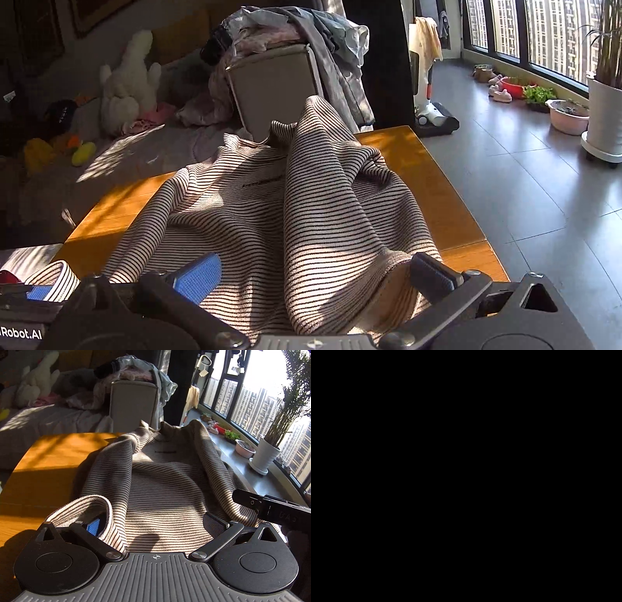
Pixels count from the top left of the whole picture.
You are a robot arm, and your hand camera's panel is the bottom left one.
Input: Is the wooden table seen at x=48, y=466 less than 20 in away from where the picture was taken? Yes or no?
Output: yes
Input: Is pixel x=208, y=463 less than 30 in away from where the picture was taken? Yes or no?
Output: yes
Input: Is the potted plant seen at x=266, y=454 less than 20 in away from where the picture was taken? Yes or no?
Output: no
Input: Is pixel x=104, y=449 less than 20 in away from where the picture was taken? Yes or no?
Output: yes
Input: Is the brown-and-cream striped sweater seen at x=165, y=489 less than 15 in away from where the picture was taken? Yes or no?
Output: yes
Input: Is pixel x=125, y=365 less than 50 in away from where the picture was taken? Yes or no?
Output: yes
